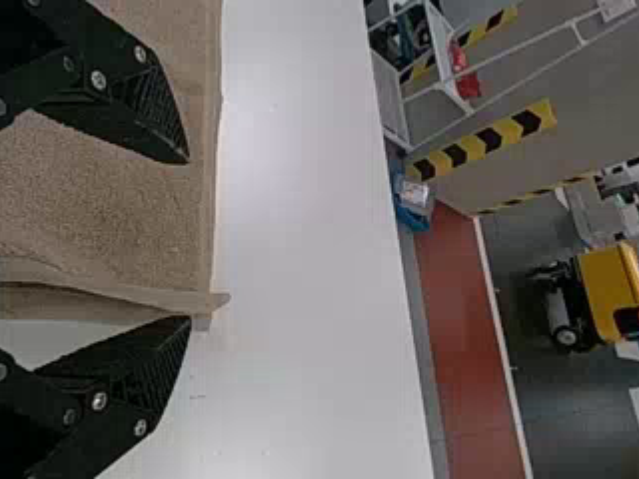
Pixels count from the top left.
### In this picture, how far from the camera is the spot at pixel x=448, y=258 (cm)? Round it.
249 centimeters

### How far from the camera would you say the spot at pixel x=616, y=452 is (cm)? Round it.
391 centimeters

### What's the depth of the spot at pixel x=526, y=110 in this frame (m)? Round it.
1.93 meters

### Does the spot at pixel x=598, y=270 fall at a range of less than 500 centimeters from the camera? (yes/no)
yes

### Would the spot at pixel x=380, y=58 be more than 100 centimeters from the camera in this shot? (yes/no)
yes

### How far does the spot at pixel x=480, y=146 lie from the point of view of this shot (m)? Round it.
2.11 meters

